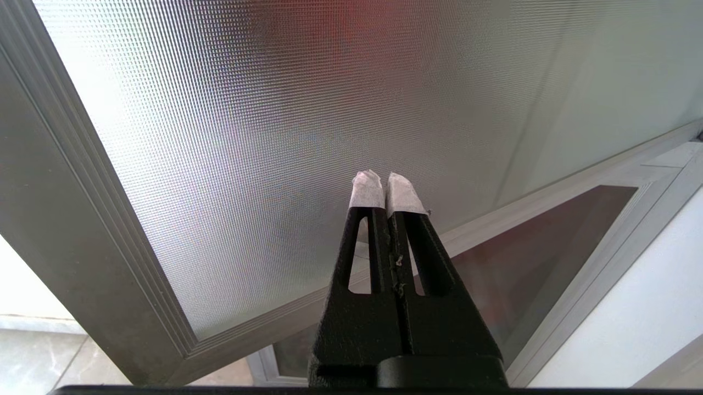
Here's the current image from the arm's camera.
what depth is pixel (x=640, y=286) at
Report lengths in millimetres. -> 482 mm
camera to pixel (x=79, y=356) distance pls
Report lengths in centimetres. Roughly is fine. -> 110 cm
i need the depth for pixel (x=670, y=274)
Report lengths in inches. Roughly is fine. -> 18 in
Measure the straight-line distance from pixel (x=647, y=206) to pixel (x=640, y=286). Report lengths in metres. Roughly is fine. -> 0.12 m
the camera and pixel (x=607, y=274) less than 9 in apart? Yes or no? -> No
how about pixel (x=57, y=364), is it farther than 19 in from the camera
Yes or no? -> Yes
